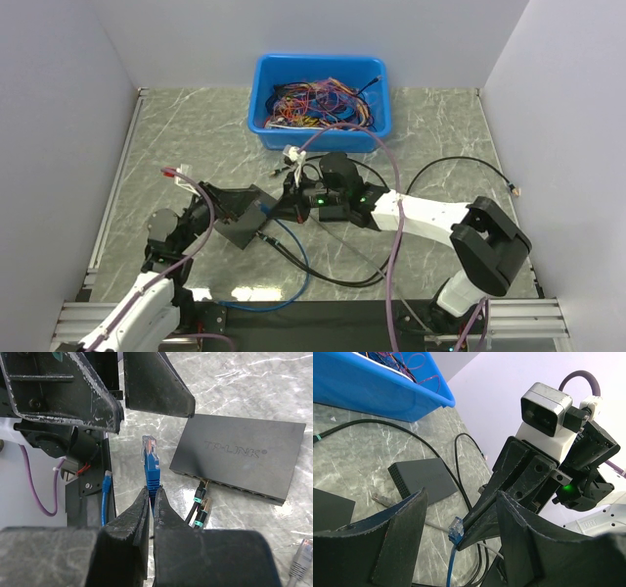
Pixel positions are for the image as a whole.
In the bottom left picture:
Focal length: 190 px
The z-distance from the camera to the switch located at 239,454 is 25.8 cm.
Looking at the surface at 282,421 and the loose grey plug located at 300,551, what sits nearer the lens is the loose grey plug located at 300,551.
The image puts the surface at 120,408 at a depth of 9.2 cm.
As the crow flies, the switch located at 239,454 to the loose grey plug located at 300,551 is 12.9 cm.
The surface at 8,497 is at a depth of 54.1 cm.
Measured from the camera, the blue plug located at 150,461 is 13.1 cm away.
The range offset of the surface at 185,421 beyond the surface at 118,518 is 25.8 cm.
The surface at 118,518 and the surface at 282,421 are 25.1 cm apart.
